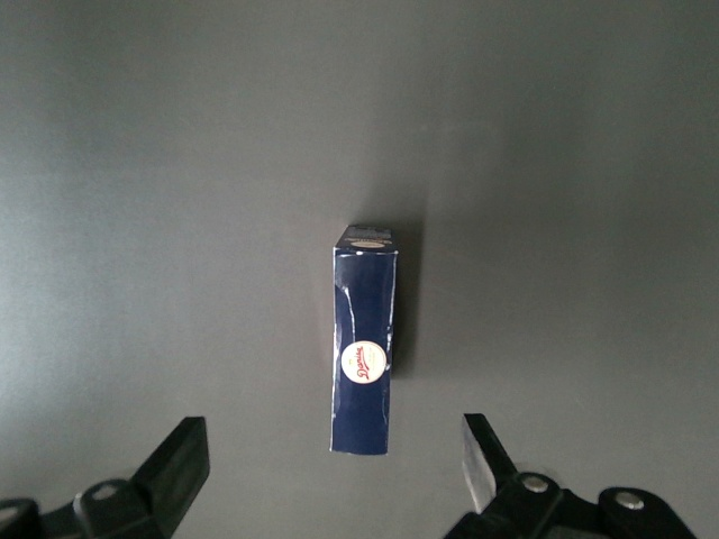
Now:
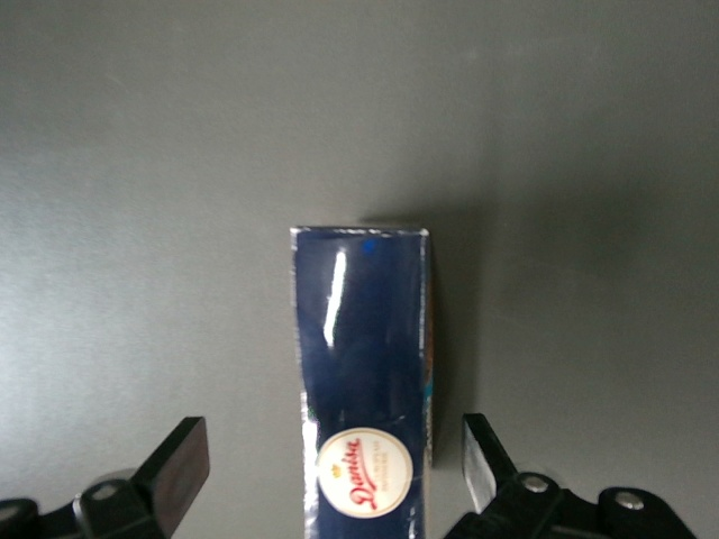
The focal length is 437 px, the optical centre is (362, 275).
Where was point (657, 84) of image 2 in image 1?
[529, 154]
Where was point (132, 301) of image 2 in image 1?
[192, 272]
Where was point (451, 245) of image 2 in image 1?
[405, 242]
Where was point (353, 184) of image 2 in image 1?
[346, 202]
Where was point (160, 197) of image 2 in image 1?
[215, 203]
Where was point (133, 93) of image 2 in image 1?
[198, 133]
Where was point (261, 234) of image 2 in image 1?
[284, 230]
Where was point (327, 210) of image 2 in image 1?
[328, 217]
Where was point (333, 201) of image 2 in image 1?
[332, 212]
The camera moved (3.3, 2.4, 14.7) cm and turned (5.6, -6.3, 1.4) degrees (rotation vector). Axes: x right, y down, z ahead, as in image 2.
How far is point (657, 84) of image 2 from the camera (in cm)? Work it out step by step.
Match in image 1: (529, 154)
Lens distortion: small
With the camera's turn undone = (529, 154) rotated by (-5.6, 6.3, -1.4) degrees = (579, 189)
Parallax in y = 189 - 84 = 105 px
Pixels from centre = 189 - 275 = -86 px
Depth = (focal length * move down - pixels from centre * move ahead) / parallax = (437 * 2.4 - (-86) * 14.7) / 105 = (1048.8 - (-1264.2)) / 105 = 2313 / 105 = 22.0 cm
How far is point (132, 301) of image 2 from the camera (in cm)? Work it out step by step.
Match in image 1: (192, 272)
Lens distortion: small
With the camera's turn undone = (192, 272) rotated by (-5.6, 6.3, -1.4) degrees = (245, 318)
Parallax in x = 245 - 132 = 113 px
Pixels from centre = 245 - 362 = -117 px
Depth = (focal length * move right - pixels from centre * move ahead) / parallax = (437 * 3.3 - (-117) * 14.7) / 113 = (1442.1 - (-1719.9)) / 113 = 3162 / 113 = 28.0 cm
